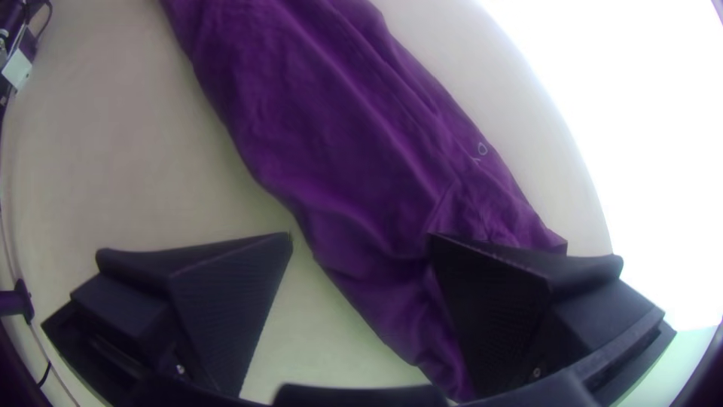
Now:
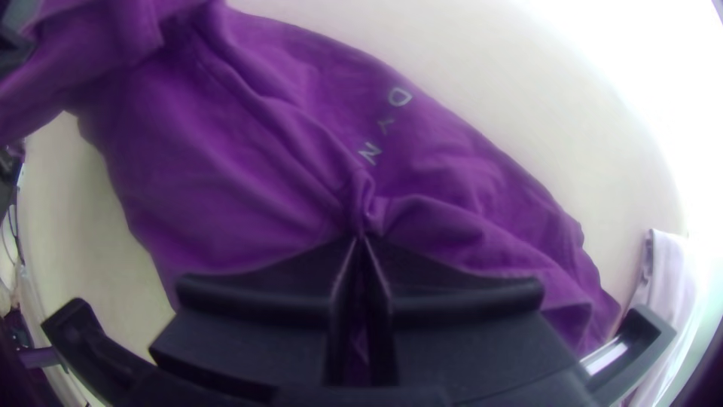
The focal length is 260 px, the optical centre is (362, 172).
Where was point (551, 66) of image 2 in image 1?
[552, 165]
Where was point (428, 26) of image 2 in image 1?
[494, 119]
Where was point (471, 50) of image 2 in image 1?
[513, 144]
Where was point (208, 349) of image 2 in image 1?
on the gripper
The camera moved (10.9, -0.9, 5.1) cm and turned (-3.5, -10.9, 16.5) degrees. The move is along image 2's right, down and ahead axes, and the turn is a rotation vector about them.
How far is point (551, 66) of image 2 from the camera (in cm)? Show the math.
Match in image 1: (552, 165)
Lens distortion: too large to triangulate
Depth by eye ≈ 15.5 cm
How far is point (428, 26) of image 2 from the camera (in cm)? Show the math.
Match in image 1: (494, 119)
Lens distortion: too large to triangulate
Depth by eye ≈ 15.7 cm
